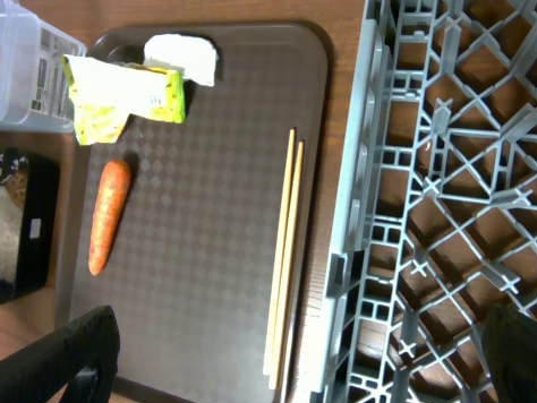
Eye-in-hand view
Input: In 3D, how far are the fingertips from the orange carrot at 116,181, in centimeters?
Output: 36.7 cm
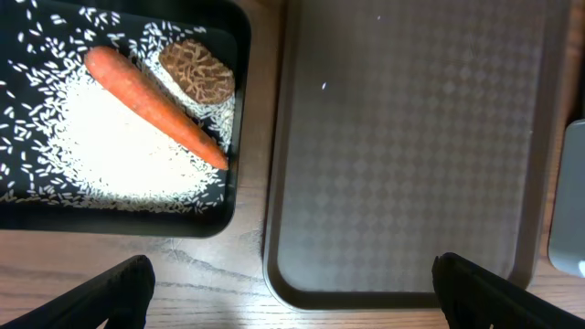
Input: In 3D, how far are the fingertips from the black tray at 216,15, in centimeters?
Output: 23.1 cm
